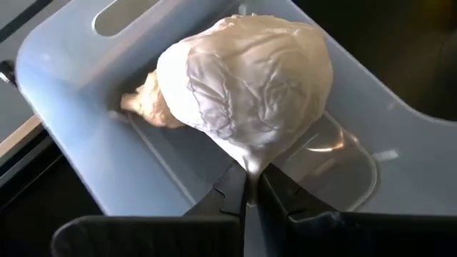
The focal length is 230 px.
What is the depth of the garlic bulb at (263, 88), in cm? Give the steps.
Physical span ≈ 5.1 cm
Endpoints: (205, 30), (305, 130)
Span in pixels = √((305 − 205)² + (130 − 30)²) = 141 px
Distance = focal length × physical span ÷ span in pixels = 230 × 5.1 ÷ 141 = 8.3 cm
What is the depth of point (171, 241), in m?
0.035
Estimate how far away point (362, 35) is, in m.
0.185
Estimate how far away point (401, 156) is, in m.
0.164
